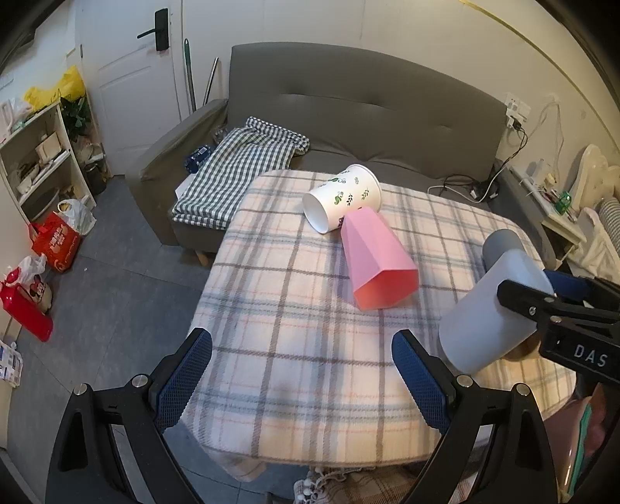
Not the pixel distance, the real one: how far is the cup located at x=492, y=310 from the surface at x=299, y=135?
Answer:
About 89.1 centimetres.
